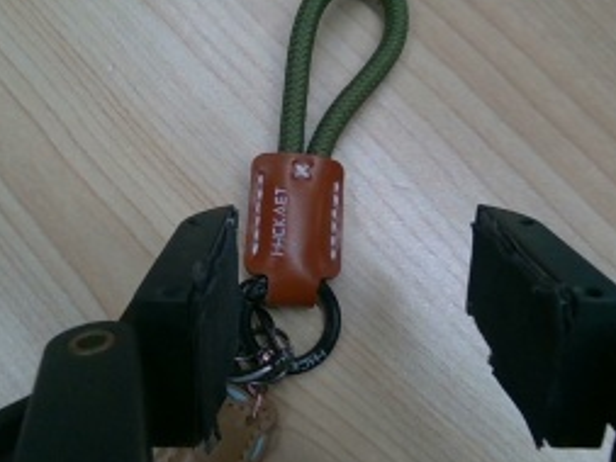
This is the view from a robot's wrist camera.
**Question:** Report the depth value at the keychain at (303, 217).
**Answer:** about 13.7cm

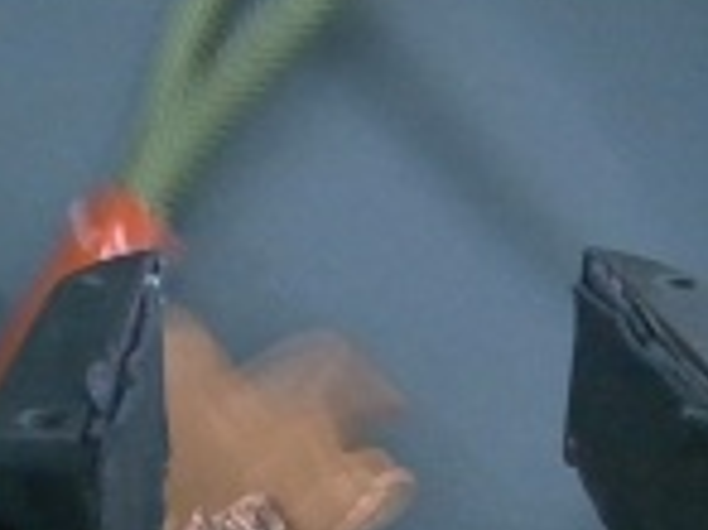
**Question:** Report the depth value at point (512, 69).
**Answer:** about 17.9cm

